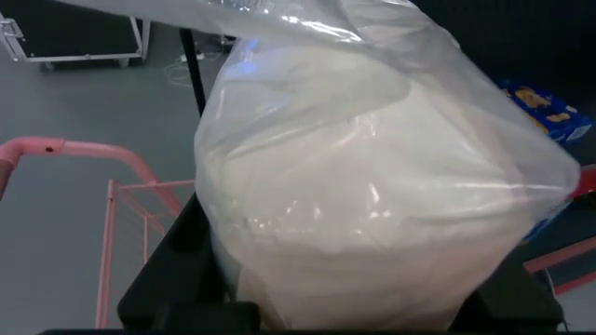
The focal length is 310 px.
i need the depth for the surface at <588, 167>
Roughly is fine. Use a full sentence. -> From where the picture was taken, the surface at <588, 167> is about 456 millimetres away.
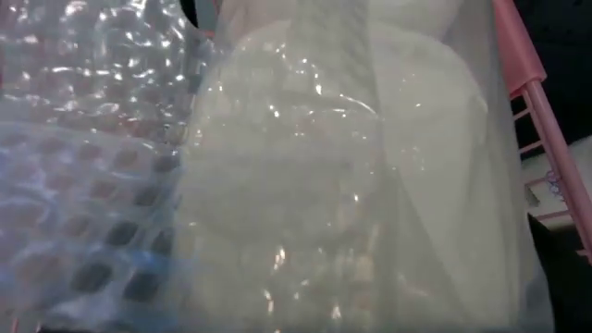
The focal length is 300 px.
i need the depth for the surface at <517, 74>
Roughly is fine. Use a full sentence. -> From where the picture was taken, the surface at <517, 74> is about 172 millimetres away.
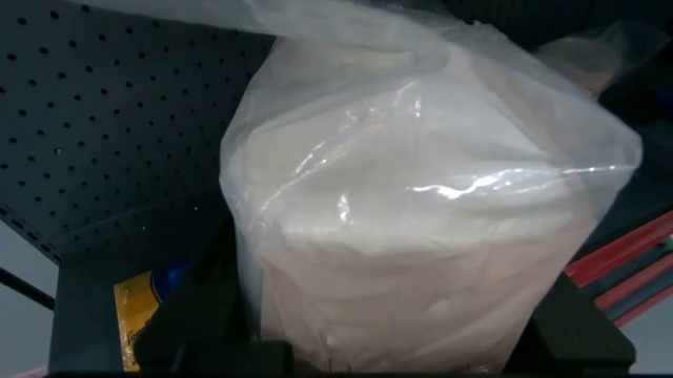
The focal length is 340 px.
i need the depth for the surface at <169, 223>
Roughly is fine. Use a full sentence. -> From where the picture was taken, the surface at <169, 223> is about 481 millimetres away.
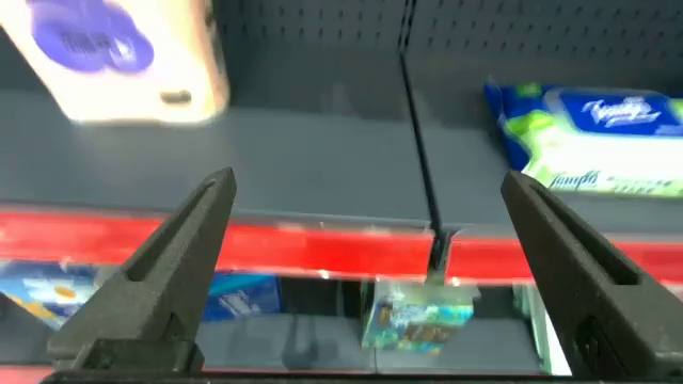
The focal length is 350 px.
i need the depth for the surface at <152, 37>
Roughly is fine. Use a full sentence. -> From where the picture was taken, the surface at <152, 37> is about 272 millimetres away.
